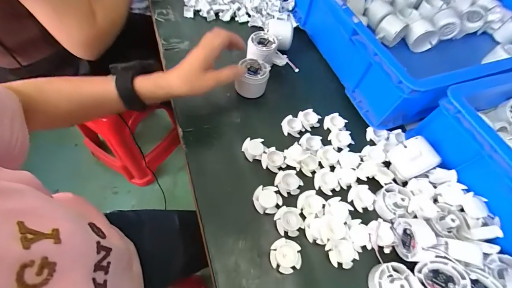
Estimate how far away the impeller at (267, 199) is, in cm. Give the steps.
Edges: (252, 200), (282, 200)
Actual size ≈ 4.4 cm
Apparent size = 282 − 252 = 30 px
Focal length ≈ 240 px
Depth = focal length × actual size ÷ apparent size = 240 × 4.4 ÷ 30 = 35.2 cm
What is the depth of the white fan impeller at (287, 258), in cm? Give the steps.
Edges: (284, 237), (284, 274)
Actual size ≈ 4.8 cm
Apparent size = 274 − 237 = 37 px
Depth = focal length × actual size ÷ apparent size = 240 × 4.8 ÷ 37 = 31.1 cm
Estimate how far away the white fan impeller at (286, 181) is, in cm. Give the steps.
Edges: (274, 183), (303, 183)
Actual size ≈ 4.5 cm
Apparent size = 303 − 274 = 29 px
Depth = focal length × actual size ÷ apparent size = 240 × 4.5 ÷ 29 = 37.2 cm
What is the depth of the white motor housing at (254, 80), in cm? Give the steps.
Edges: (256, 59), (247, 98)
Actual size ≈ 7.6 cm
Apparent size = √((256 − 247)² + (98 − 59)²) = 40 px
Depth = focal length × actual size ÷ apparent size = 240 × 7.6 ÷ 40 = 45.6 cm
